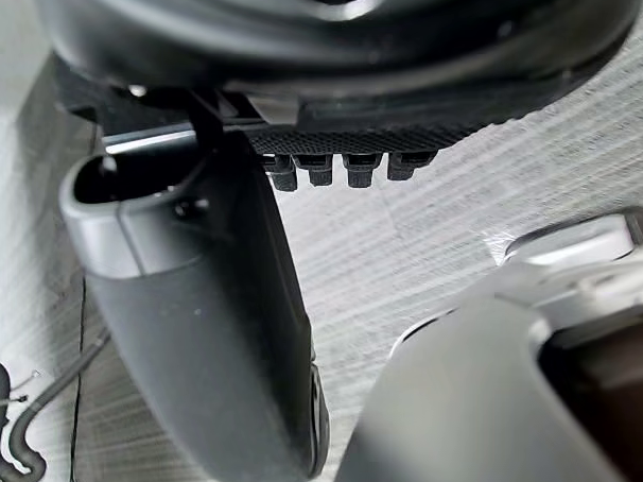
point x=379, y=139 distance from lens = 8.1cm.
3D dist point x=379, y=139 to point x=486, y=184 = 56.4cm.
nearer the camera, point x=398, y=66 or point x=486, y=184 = Point x=398, y=66.
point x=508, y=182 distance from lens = 54.4cm.
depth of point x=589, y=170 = 48.4cm.
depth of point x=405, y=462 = 6.1cm.
